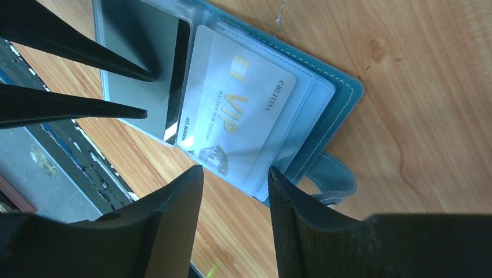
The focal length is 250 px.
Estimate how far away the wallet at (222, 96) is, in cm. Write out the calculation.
Real size ≈ 14.4 cm
Edges: (95, 31), (324, 148)
Size in the image = √((324 - 95)² + (148 - 31)²) = 257 px
Distance = focal length × real size / size in the image = 250 × 14.4 / 257 = 14.0 cm
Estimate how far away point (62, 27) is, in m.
0.101
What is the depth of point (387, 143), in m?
0.114
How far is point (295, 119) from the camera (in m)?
0.121
